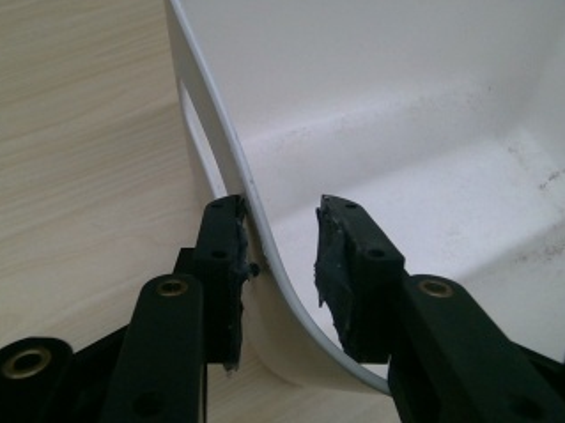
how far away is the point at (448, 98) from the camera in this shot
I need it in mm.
About 290 mm.
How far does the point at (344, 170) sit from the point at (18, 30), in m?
Roughly 0.304 m.
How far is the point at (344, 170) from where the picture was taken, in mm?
The depth is 262 mm.
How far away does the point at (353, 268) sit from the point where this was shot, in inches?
Somewhere near 3.3 in.
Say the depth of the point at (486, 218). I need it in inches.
10.2 in from the camera.
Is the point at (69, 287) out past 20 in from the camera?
no
